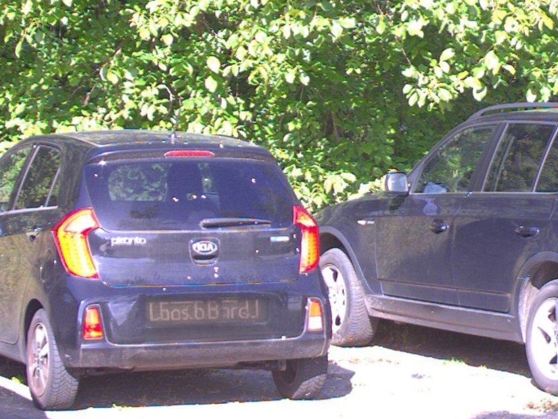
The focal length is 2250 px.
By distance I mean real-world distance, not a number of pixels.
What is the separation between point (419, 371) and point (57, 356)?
9.30ft

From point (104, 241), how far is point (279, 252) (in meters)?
1.00

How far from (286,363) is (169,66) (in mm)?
9771

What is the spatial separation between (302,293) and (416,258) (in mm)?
2580

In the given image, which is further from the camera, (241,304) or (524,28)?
(524,28)

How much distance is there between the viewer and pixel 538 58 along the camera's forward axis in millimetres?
20393

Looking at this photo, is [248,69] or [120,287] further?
[248,69]

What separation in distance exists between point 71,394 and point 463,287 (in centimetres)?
304

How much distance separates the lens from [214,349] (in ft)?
39.0

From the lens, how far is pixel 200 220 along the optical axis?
12.0 metres

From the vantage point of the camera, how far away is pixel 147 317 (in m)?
11.7

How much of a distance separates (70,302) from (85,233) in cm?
42

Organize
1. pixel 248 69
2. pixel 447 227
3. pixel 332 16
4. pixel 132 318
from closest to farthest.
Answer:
pixel 132 318 < pixel 447 227 < pixel 332 16 < pixel 248 69

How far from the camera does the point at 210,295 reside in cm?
1181

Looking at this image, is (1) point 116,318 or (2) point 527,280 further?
(2) point 527,280

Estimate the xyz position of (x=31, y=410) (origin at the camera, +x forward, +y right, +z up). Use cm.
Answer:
(1217, -132, -107)

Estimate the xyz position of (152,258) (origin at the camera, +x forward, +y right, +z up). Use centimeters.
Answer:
(1186, -66, -25)

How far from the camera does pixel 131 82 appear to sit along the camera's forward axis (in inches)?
821

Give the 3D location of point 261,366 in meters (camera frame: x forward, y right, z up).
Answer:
(12.30, -0.10, -0.85)

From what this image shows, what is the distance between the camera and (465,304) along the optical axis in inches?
549

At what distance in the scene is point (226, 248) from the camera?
1193 centimetres

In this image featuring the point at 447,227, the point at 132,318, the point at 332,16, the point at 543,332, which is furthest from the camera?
the point at 332,16

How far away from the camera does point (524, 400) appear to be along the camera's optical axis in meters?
12.8
